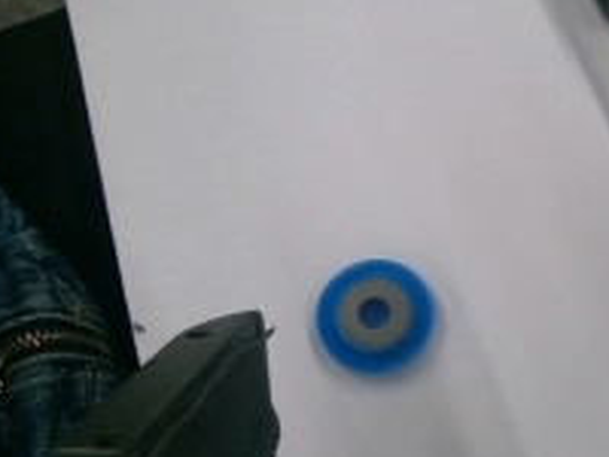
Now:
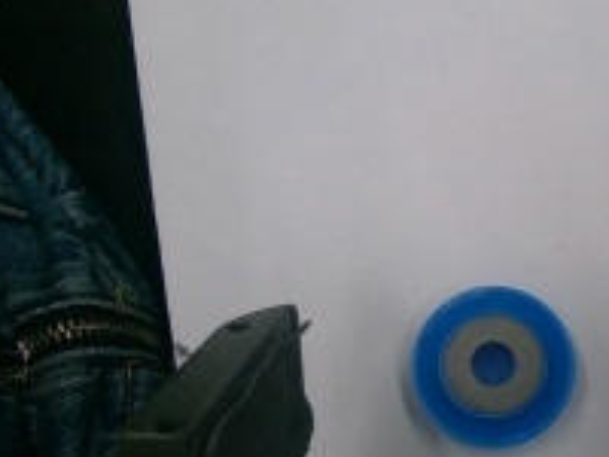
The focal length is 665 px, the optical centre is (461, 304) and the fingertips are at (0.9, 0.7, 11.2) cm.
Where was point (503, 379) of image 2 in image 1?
[382, 324]
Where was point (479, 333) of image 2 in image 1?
[364, 292]
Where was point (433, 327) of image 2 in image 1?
[331, 289]
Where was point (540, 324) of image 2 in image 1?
[407, 283]
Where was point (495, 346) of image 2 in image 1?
[376, 301]
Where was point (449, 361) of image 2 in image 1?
[342, 313]
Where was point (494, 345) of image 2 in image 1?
[375, 300]
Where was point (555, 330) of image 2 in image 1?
[418, 286]
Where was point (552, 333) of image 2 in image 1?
[416, 289]
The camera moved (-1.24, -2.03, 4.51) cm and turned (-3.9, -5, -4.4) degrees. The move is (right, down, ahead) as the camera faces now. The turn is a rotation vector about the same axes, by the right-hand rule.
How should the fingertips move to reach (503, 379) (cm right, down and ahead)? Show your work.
In image 1: (382, 324)
Lens distortion: small
Without the rotation = (382, 324) rotated by (3.9, 5, 4.4) degrees = (441, 275)
Shift in y = 275 - 379 = -104 px
Pixels from centre = 275 - 304 = -29 px
Depth = (focal length * move down - pixels from centre * move ahead) / shift = (665 * (-2.03) - (-29) * 4.51) / (-104) = (-1349.95 - (-130.79)) / (-104) = -1219.16 / (-104) = 11.7 cm
Right of the camera = (x - centre x) * depth / focal length = (503 - 461) * 11.7 / 665 = 0.7 cm
Down from the camera = (y - centre y) * depth / focal length = (379 - 304) * 11.7 / 665 = 1.3 cm
From the fingertips = (right, down, depth) - fingertips = (0.7, 1.3, 11.7) - (0.9, 0.7, 11.2) = (-0.2, 0.6, 0.5) cm
Between the fingers? yes
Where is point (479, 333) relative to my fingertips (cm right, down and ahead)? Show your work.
In image 1: (364, 292)
Lens distortion: small
Without the rotation = (364, 292) rotated by (3.9, 5, 4.4) degrees = (425, 242)
Shift in y = 242 - 333 = -91 px
Pixels from centre = 242 - 304 = -62 px
Depth = (focal length * move down - pixels from centre * move ahead) / shift = (665 * (-2.03) - (-62) * 4.51) / (-91) = (-1349.95 - (-279.62)) / (-91) = -1070.33 / (-91) = 11.8 cm
Right of the camera = (x - centre x) * depth / focal length = (479 - 461) * 11.8 / 665 = 0.3 cm
Down from the camera = (y - centre y) * depth / focal length = (333 - 304) * 11.8 / 665 = 0.5 cm
From the fingertips = (right, down, depth) - fingertips = (0.3, 0.5, 11.8) - (0.9, 0.7, 11.2) = (-0.6, -0.2, 0.6) cm
Between the fingers? maybe
